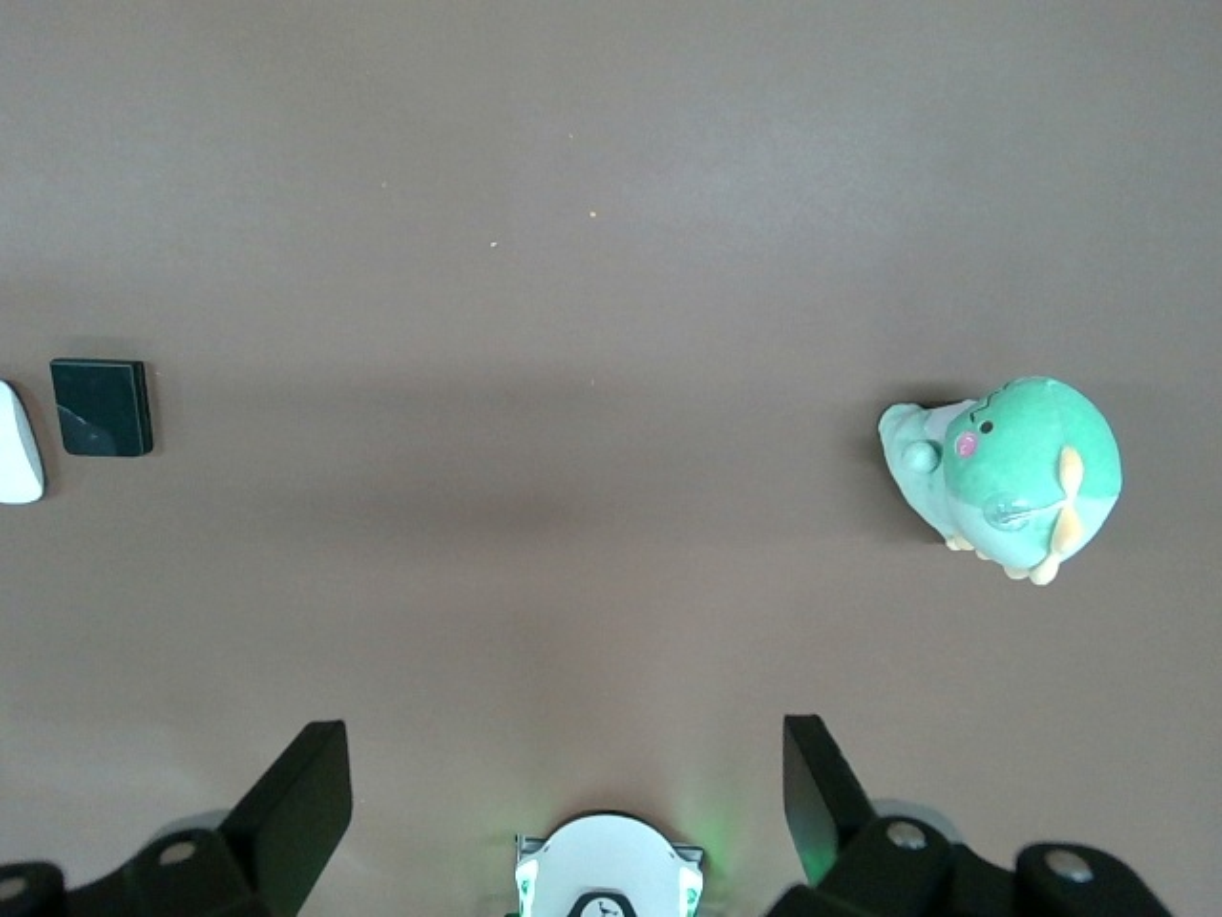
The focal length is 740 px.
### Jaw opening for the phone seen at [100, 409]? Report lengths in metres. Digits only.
0.077

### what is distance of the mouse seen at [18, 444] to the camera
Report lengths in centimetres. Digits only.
64.4

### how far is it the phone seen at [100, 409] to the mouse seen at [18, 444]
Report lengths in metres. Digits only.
0.087

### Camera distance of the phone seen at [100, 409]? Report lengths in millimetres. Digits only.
632

